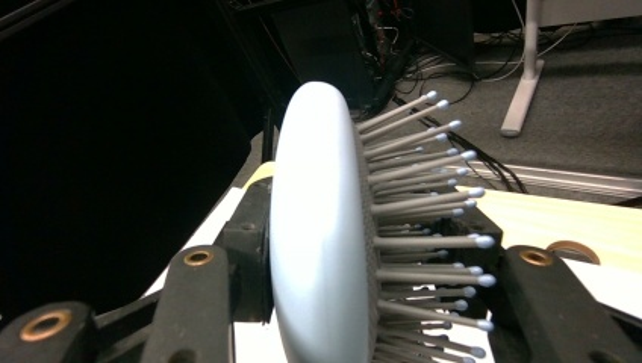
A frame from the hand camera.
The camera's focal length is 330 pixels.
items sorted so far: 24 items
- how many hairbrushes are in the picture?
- just one
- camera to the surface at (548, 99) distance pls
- The camera is separated from the surface at (548, 99) by 1.37 meters.
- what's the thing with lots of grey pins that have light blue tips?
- it's a hairbrush with a smooth pale blue back.
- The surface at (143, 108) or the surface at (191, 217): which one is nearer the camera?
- Of the surface at (143, 108) and the surface at (191, 217), the lower depth value goes to the surface at (143, 108).
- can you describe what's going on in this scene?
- a pale blue hairbrush with grey bristles is held between black gripper fingers, above a light surface with something white on it. behind it there's a grey carpeted floor with tangled cables and the foot of some white furniture. the left side of the view is mostly black.
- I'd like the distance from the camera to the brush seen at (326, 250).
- In camera coordinates, the brush seen at (326, 250) has a depth of 0.06 meters.
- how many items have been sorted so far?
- 24 items
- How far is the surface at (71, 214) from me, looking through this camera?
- From where the picture was taken, the surface at (71, 214) is about 0.99 meters away.
